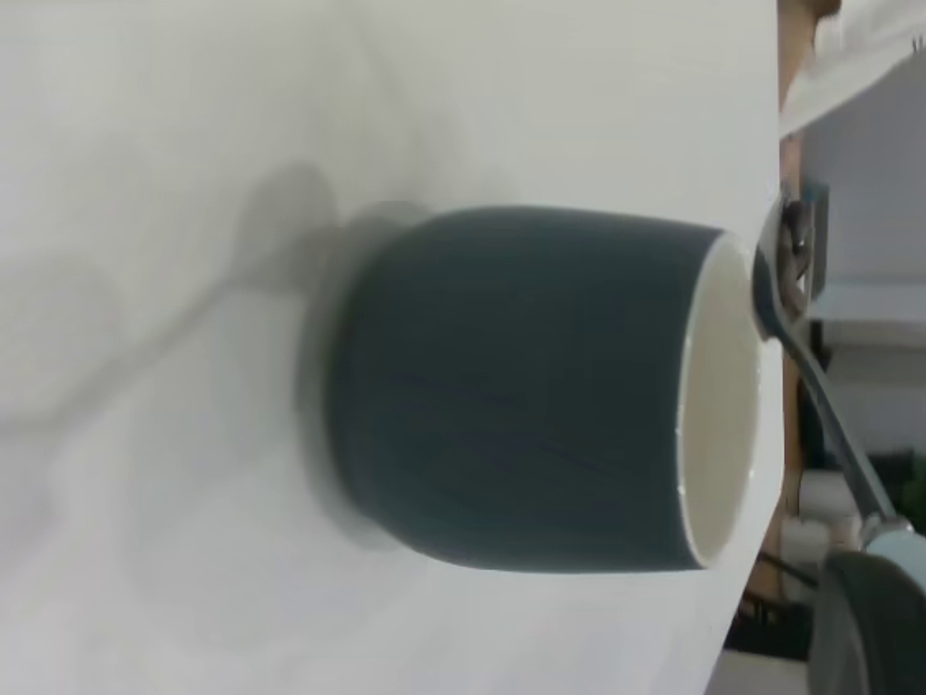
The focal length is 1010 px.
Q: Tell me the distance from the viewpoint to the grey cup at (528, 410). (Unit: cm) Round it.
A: About 22 cm.
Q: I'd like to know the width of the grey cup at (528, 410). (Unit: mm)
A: It measures about 111 mm.
